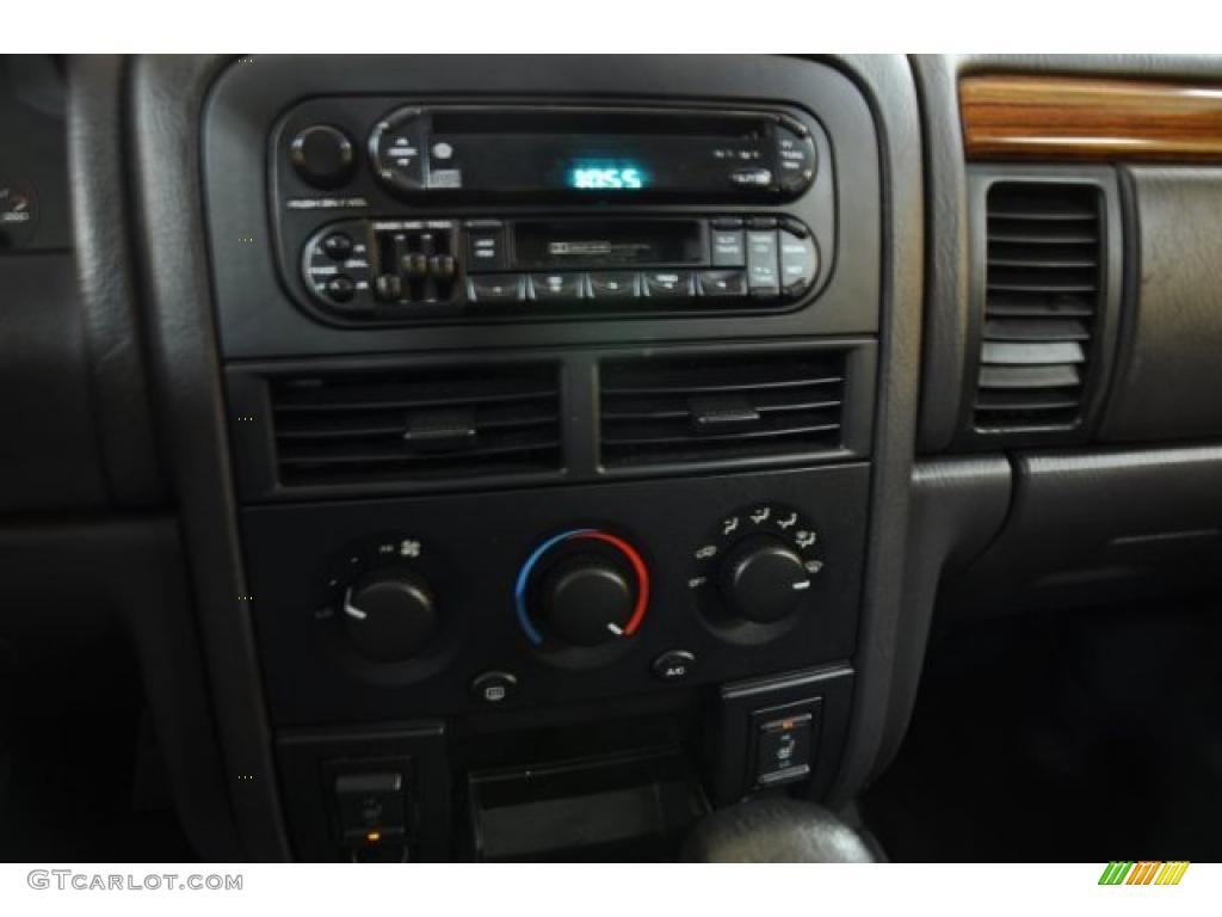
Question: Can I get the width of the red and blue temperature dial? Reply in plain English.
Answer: I'd estimate 2.0 in.

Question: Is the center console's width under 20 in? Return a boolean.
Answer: true

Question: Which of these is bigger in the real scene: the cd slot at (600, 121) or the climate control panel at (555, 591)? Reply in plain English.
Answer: I think the climate control panel.

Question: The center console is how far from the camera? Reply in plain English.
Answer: I'd estimate 15.9 in.

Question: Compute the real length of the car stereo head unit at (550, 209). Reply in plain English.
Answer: Roughly 7.4 in.

